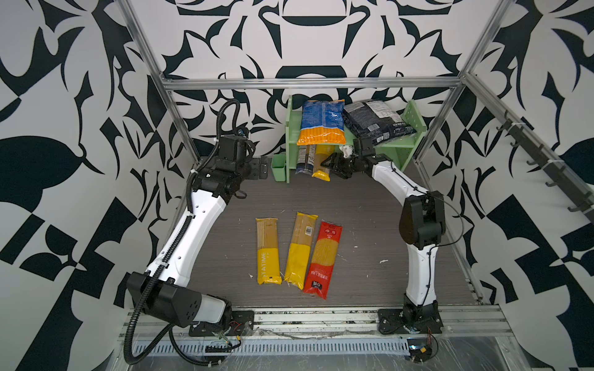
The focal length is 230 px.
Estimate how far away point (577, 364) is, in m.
0.568
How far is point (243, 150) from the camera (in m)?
0.564
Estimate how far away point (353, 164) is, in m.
0.857
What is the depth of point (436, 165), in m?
1.117
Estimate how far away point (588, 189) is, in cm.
53.8
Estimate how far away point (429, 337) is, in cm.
71.9
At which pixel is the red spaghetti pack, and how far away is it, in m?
(319, 275), 0.821 m
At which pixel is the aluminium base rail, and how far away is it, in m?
(349, 332), 0.738 m
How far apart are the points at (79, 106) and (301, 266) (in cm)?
79.9
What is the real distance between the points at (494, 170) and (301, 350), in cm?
86.4
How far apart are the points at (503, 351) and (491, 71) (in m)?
0.906
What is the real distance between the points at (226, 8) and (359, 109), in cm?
58.6
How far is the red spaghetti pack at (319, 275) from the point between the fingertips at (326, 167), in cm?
42.1
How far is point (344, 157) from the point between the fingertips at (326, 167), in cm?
10.3
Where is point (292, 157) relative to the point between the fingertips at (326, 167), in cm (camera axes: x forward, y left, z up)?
6.2, 14.0, 4.7
